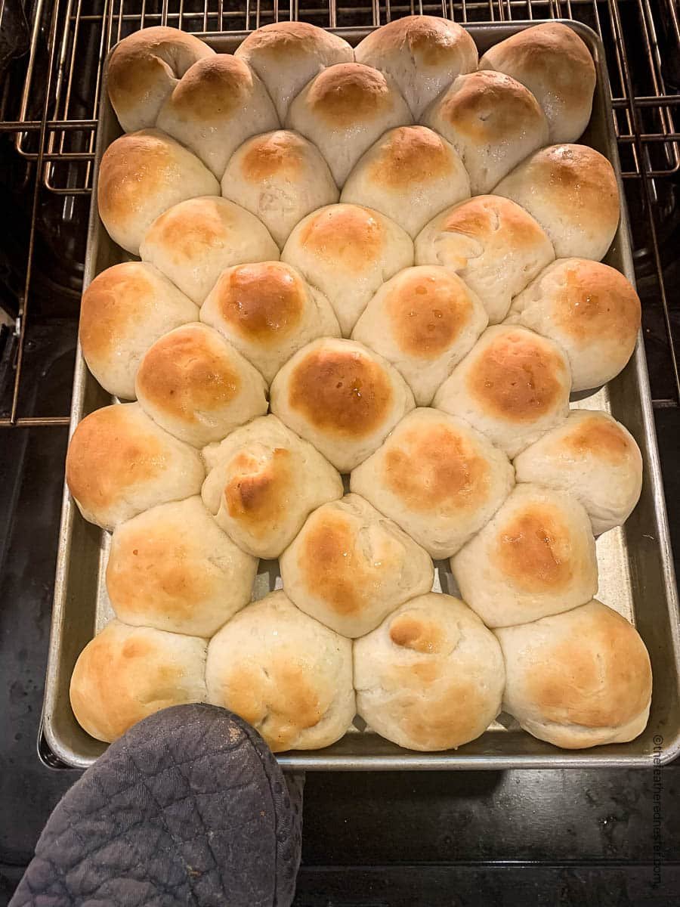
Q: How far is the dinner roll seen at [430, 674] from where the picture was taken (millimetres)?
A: Roughly 445 millimetres.
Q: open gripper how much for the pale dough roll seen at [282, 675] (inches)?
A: Somewhere near 3.2 inches.
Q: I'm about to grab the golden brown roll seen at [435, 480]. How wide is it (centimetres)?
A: I'd put it at 7.6 centimetres.
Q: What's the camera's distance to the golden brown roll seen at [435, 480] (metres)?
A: It's 0.460 metres away.
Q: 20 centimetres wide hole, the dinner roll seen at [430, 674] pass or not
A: Yes.
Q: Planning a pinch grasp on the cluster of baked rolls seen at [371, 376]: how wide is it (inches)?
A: 11.8 inches, roughly.
